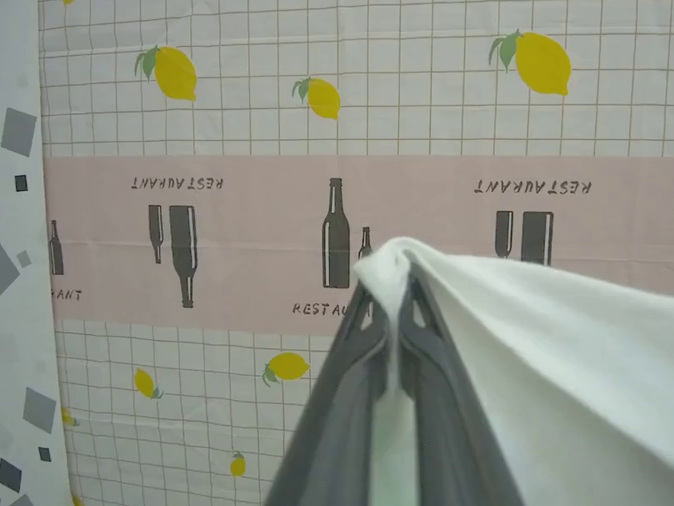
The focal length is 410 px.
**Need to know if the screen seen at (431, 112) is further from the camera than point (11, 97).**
No.

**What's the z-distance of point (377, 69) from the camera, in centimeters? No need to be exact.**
62

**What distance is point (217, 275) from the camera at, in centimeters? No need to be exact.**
72

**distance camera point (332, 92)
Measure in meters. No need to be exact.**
0.64

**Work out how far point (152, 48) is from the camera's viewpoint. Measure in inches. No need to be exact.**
27

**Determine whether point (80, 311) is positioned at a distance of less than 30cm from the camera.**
No.

